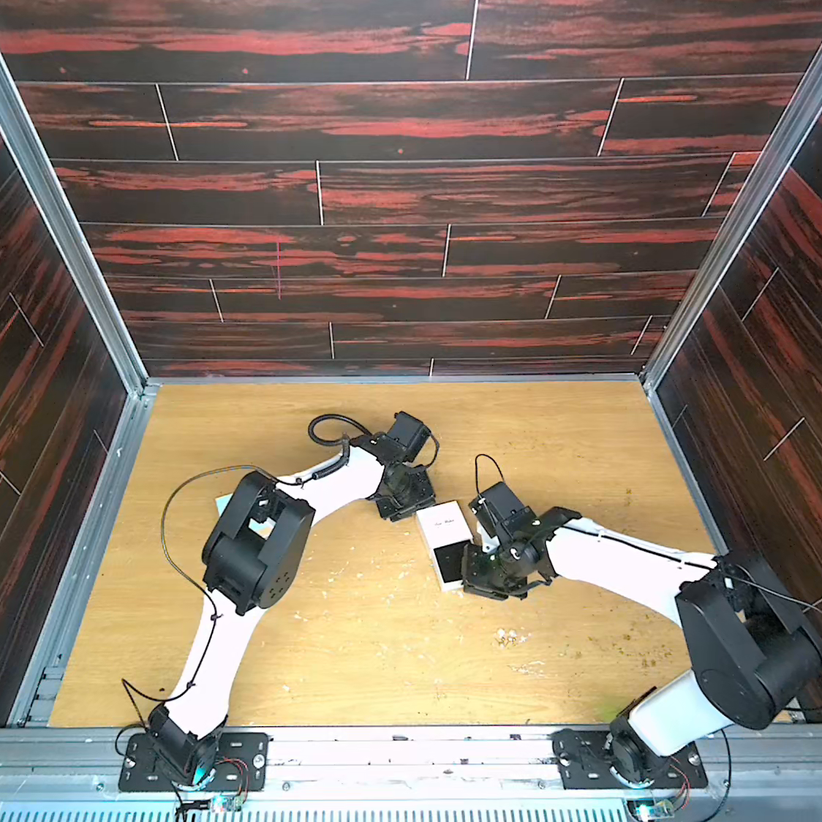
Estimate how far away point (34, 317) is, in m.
0.89
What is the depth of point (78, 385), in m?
1.02
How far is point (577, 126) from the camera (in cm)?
82.1
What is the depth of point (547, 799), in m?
0.73
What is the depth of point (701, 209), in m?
0.94
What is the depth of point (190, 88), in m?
0.79
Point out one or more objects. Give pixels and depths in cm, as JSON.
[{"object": "aluminium front rail", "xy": [422, 775], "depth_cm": 74.9}]
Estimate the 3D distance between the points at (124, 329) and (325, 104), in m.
0.63
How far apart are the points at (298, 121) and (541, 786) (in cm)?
101.8
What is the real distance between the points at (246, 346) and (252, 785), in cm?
80.8
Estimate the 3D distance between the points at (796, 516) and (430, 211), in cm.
76.6
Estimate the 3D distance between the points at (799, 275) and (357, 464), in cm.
74.3
